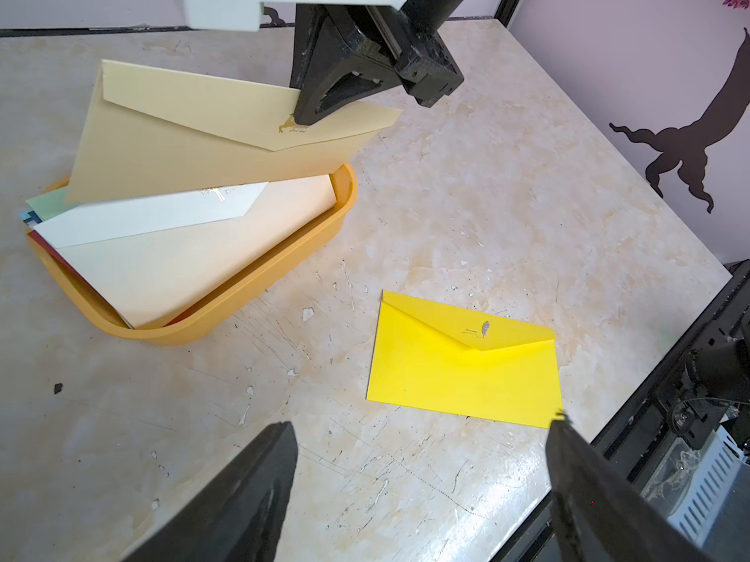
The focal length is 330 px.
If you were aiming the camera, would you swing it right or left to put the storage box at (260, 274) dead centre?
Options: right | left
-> left
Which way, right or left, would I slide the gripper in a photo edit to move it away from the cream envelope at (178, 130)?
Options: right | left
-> right
